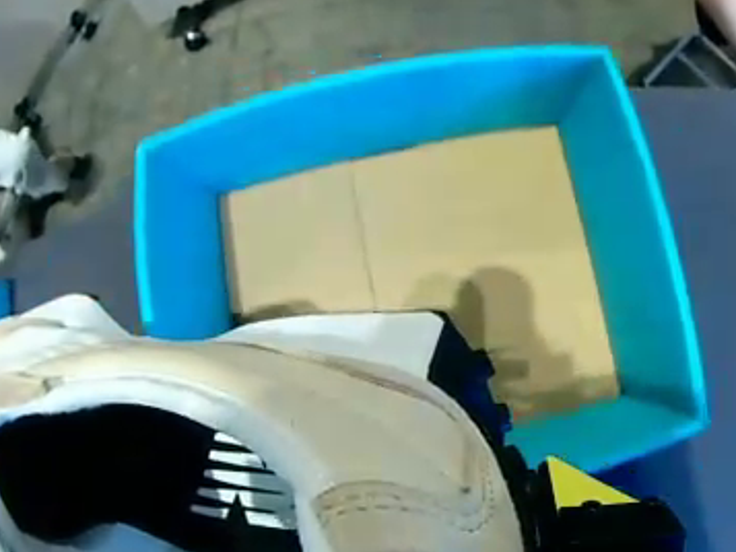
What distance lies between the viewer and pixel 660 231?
9.63 inches

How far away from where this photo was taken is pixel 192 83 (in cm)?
139.5

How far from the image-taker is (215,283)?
397 mm

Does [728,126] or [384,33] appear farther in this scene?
[384,33]

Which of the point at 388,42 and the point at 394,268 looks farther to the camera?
the point at 388,42

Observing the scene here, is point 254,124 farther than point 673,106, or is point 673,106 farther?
point 673,106

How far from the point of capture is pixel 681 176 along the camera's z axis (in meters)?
0.376

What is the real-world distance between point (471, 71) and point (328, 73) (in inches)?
45.83

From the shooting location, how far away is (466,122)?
0.374m

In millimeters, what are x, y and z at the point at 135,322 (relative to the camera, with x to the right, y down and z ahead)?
(-272, 46, 443)

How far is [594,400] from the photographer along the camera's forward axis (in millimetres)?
357

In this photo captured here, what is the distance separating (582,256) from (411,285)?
16.6cm

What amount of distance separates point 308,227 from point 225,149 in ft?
0.375

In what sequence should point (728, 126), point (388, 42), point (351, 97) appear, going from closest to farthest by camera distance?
1. point (351, 97)
2. point (728, 126)
3. point (388, 42)

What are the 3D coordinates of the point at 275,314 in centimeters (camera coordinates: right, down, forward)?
(-9.0, 3.5, 41.0)

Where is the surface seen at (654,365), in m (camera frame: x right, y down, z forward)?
(0.220, 0.071, 0.280)

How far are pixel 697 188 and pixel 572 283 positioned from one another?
0.650 ft

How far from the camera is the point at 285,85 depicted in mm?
1330

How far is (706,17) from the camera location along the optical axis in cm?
60.3

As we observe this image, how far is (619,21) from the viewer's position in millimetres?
1207

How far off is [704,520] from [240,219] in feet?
1.976

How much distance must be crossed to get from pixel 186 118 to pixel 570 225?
1.407 m

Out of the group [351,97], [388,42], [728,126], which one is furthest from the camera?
[388,42]
